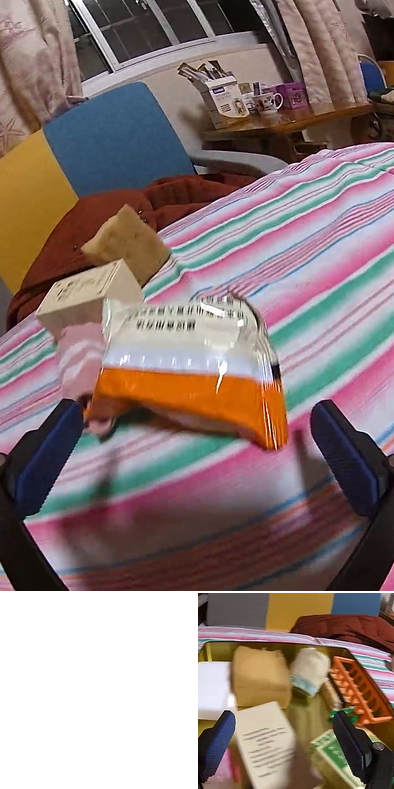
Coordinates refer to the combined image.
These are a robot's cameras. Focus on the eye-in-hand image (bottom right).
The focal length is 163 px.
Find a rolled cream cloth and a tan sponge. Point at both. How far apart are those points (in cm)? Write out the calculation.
Rolled cream cloth: at (310, 669), depth ~ 23.4 cm
Tan sponge: at (259, 677), depth ~ 19.5 cm
Offset across the image ~ 6.8 cm
Depth offset = 23.4 - 19.5 = 3.9 cm
Total distance = sqrt(offset across the image**2 + depth offset**2) = sqrt(6.8**2 + 3.9**2) = 7.8 cm
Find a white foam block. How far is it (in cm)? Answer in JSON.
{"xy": [205, 691], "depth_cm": 17.9}
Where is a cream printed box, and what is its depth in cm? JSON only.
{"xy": [271, 750], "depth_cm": 11.7}
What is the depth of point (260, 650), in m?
0.24
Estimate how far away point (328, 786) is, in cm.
13.9
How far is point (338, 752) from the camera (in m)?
0.14
